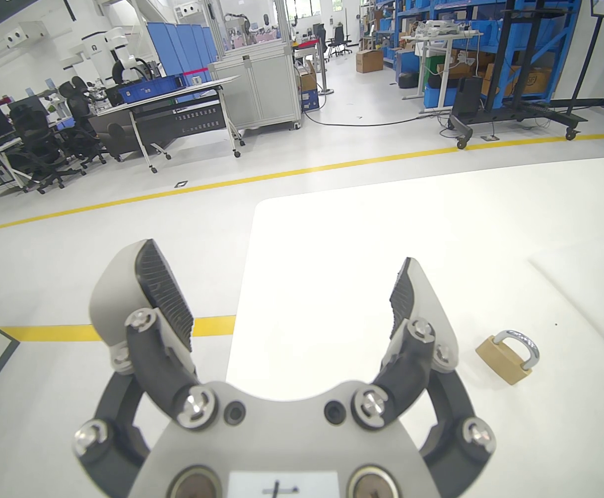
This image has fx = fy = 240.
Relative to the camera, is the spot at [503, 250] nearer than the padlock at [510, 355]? no
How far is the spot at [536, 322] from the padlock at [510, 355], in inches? 3.4 inches
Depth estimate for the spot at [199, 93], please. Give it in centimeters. 252.0 centimeters
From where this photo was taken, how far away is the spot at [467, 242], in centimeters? 37.0 centimeters
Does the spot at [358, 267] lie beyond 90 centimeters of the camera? no
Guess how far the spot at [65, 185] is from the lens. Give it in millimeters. 3068 millimeters
